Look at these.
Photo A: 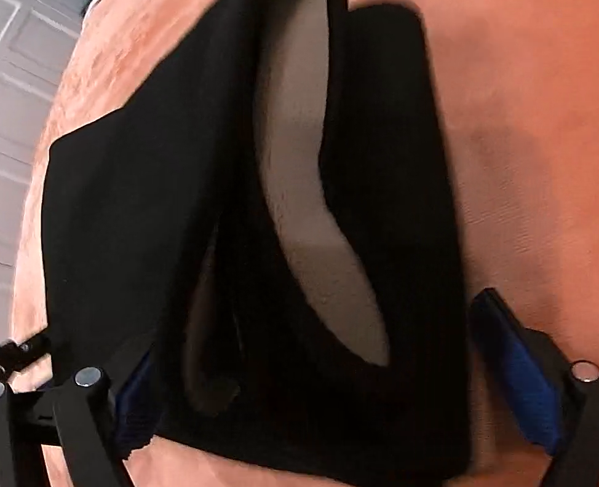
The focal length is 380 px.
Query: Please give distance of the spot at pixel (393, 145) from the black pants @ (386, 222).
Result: Roughly 3 centimeters in a straight line.
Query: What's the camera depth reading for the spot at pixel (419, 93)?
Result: 13 centimeters from the camera.
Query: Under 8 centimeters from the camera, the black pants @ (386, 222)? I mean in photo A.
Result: no
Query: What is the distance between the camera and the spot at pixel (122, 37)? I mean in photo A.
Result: The camera is 47 centimeters from the spot at pixel (122, 37).
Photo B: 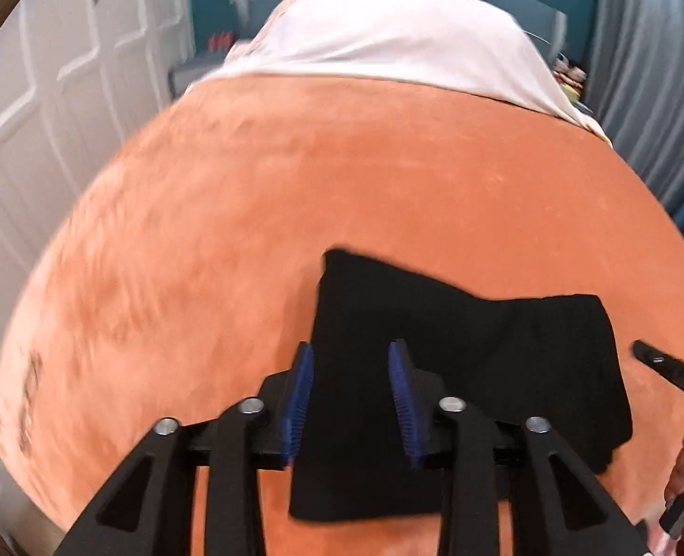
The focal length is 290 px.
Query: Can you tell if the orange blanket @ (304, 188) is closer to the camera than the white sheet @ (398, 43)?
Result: yes
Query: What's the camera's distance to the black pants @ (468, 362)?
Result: Maybe 24 centimeters.
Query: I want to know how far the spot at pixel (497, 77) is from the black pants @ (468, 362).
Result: 102 centimeters or so.
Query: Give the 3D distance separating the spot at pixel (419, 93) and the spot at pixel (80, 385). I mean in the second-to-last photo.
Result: 14 centimeters
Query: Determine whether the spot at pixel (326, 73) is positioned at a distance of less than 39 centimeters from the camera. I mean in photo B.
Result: no
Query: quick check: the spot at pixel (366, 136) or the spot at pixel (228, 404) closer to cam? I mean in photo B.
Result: The spot at pixel (228, 404).
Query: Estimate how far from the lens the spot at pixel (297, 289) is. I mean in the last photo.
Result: The depth is 31 centimeters.
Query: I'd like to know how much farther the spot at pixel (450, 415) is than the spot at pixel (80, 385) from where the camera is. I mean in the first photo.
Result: Looks like 3 centimeters.
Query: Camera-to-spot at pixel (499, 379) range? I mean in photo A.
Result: Approximately 9 centimeters.
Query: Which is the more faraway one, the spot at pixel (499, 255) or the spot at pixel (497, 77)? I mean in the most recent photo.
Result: The spot at pixel (497, 77) is further.
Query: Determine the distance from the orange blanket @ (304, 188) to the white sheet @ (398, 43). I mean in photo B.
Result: I'd say 76 centimeters.
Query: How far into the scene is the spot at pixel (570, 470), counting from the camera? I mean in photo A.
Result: Somewhere near 4 centimeters.
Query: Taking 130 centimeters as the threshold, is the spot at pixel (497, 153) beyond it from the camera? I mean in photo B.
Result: no
